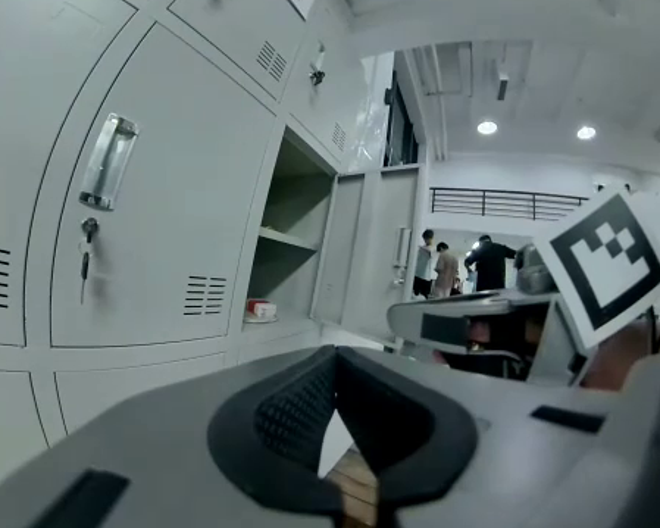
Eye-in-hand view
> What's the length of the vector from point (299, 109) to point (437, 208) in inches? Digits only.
256.7
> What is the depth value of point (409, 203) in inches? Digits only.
19.0
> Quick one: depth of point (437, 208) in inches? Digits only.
234.4
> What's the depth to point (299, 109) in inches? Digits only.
16.6
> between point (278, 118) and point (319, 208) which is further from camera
point (319, 208)
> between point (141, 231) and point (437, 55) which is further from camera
point (437, 55)
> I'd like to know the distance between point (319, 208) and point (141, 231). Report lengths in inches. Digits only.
20.3
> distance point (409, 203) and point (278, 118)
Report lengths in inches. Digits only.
13.4
